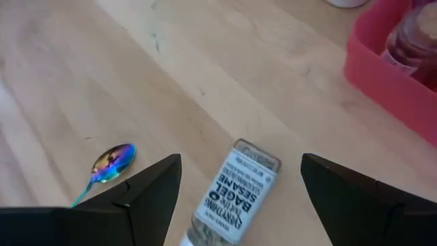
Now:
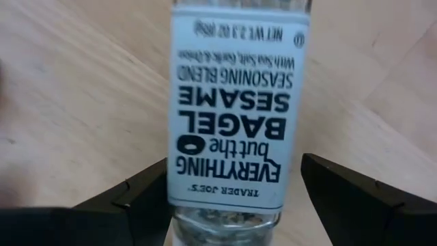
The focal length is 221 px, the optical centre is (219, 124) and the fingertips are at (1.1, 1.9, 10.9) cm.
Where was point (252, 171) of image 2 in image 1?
[231, 219]
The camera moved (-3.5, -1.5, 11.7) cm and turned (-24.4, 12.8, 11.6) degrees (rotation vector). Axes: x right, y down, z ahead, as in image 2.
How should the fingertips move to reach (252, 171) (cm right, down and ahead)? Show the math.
In image 1: (231, 219)
Lens distortion: small
Without the rotation = (231, 219) rotated by (24.4, -12.8, -11.6) degrees = (190, 121)
Disparity in x = 190 - 252 = -62 px
Pixels from centre = 190 - 219 = -29 px
Depth = (focal length · move right - pixels from centre · move ahead) / disparity = (221 · (-3.5) - (-29) · 11.7) / (-62) = (-773.5 - (-339.3)) / (-62) = -434.2 / (-62) = 7.0 cm
Right of the camera = (x - centre x) · depth / focal length = (252 - 219) · 7.0 / 221 = 1.0 cm
Down from the camera = (y - centre y) · depth / focal length = (171 - 124) · 7.0 / 221 = 1.5 cm
Offset = (right, down, depth) - fingertips = (1.0, 1.5, 7.0) - (1.1, 1.9, 10.9) = (-0.1, -0.4, -3.9) cm
Between the fingers? maybe
